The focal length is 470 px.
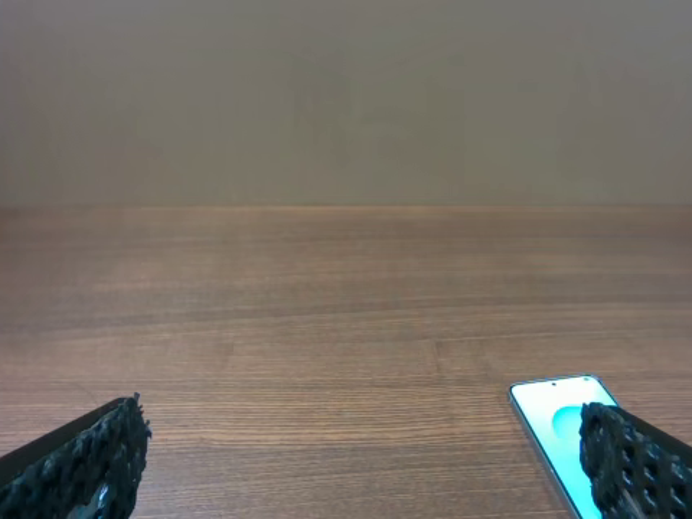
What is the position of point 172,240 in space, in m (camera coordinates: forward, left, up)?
(0.547, 0.198, 0.022)

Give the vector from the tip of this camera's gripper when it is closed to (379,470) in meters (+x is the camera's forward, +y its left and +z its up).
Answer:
(0.182, -0.016, -0.092)

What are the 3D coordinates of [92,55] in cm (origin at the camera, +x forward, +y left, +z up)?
(54.1, 28.5, 23.0)

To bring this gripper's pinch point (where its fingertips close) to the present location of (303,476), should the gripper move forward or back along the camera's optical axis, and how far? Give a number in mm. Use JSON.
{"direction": "forward", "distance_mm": 181}

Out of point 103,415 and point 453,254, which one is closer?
point 103,415

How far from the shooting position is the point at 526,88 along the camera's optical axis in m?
0.552

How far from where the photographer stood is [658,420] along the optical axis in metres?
0.303

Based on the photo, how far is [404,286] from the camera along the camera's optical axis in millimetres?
454

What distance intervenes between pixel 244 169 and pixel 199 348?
29.1cm

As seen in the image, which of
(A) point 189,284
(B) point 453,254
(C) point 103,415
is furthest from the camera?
(B) point 453,254

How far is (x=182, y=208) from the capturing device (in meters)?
0.625

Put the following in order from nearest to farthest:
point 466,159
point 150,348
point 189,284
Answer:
point 150,348 < point 189,284 < point 466,159

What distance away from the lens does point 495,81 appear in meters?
0.549

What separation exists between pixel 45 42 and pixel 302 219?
0.343m

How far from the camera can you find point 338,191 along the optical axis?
0.618 metres

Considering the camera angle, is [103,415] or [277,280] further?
[277,280]

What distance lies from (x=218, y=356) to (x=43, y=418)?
117mm

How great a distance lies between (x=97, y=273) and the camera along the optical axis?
0.484 metres

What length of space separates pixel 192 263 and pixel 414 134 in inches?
11.97

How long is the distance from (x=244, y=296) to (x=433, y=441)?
0.227m

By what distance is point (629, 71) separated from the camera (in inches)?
21.29

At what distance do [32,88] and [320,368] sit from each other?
0.488m

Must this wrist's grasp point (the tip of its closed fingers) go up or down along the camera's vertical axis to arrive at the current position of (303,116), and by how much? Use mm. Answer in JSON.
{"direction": "up", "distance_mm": 208}

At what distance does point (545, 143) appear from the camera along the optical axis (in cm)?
58.4

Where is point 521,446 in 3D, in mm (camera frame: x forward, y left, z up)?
(289, -111, -119)

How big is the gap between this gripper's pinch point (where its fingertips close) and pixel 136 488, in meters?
0.048

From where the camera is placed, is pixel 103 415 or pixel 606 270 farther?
pixel 606 270
